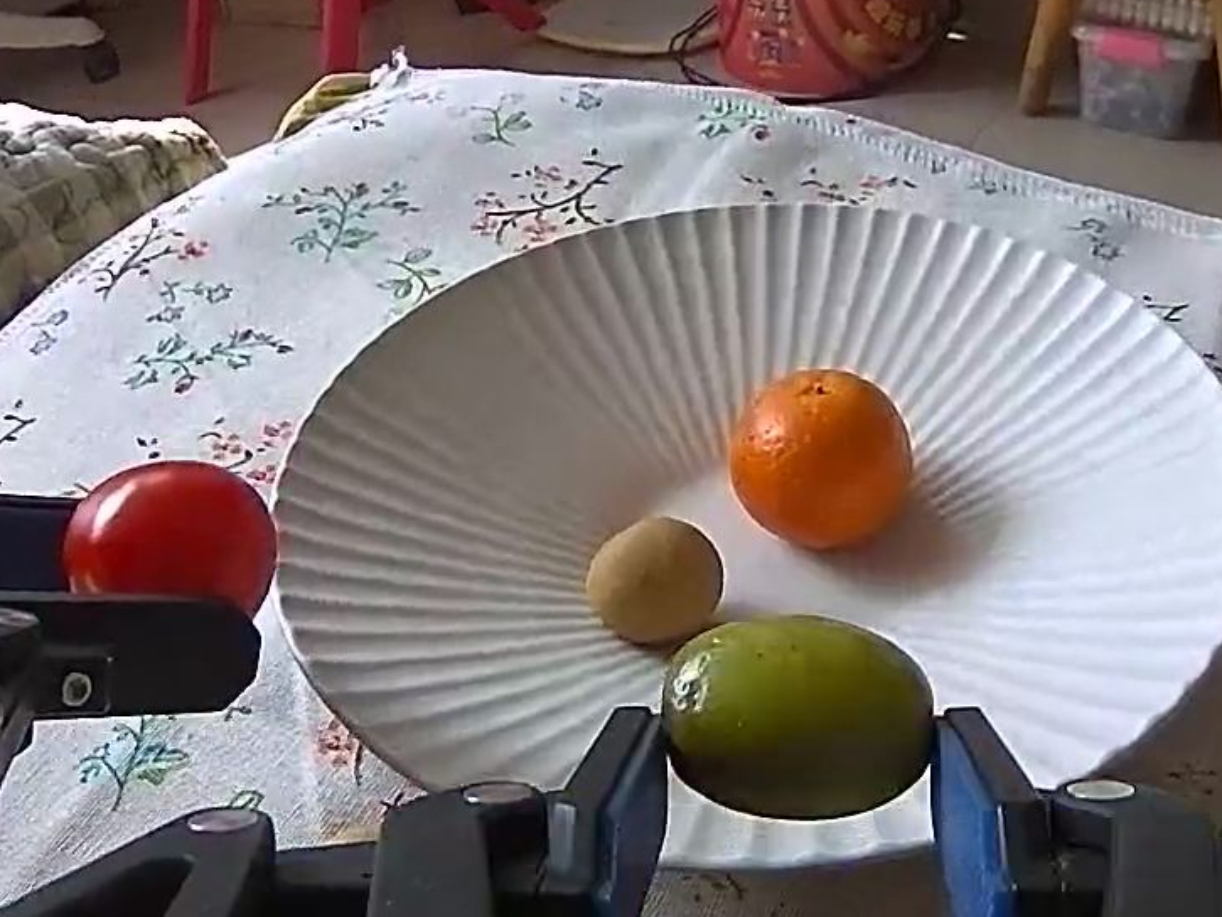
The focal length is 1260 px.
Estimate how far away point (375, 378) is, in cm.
29.2
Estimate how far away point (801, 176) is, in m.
0.430
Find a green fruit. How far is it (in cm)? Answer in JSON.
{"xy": [801, 718], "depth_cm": 13.5}
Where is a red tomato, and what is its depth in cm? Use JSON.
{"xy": [164, 528], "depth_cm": 18.3}
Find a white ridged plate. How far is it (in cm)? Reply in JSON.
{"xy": [1062, 575], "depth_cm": 25.7}
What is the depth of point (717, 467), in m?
0.312
